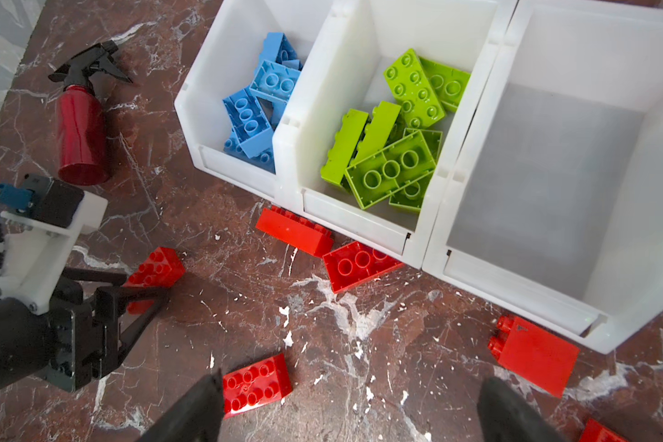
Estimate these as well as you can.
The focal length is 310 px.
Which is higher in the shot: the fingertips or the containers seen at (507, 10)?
The containers seen at (507, 10)

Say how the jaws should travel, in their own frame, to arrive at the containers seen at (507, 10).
10.8 centimetres right; 10.8 centimetres up; 17.2 centimetres forward

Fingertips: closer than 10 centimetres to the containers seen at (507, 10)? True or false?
False

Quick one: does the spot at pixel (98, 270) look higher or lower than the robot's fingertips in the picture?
Higher

